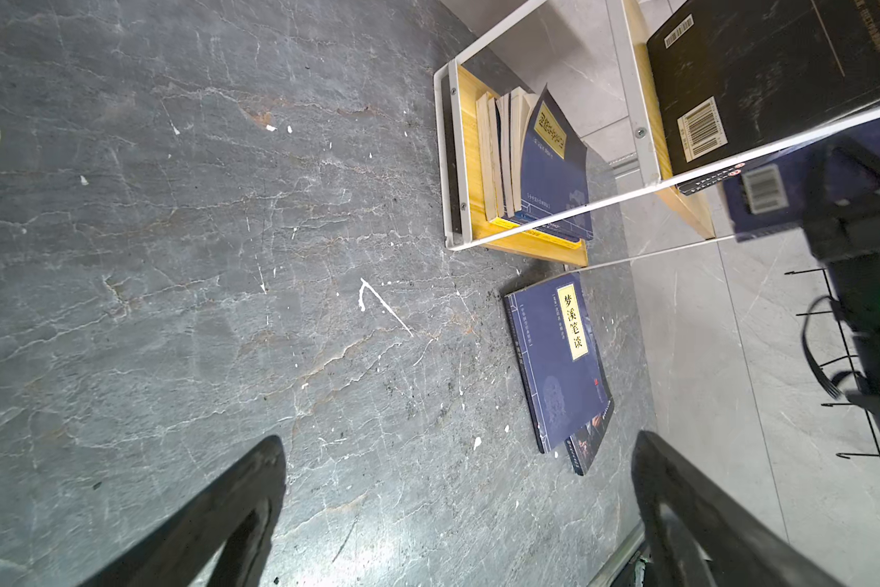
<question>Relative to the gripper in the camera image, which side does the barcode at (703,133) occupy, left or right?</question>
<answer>right</answer>
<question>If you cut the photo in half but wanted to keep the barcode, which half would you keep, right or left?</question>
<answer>right</answer>
